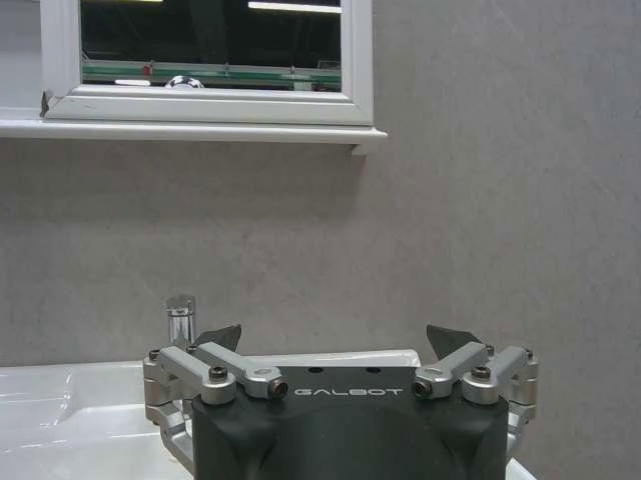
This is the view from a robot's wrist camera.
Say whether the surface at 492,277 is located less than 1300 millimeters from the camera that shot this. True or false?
True.
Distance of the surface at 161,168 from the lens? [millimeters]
674 millimeters.
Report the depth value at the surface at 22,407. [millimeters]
605 millimeters.
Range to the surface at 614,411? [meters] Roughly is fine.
0.80 meters.
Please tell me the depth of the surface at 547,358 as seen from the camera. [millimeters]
780 millimeters.
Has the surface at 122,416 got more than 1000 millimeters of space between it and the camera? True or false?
False.
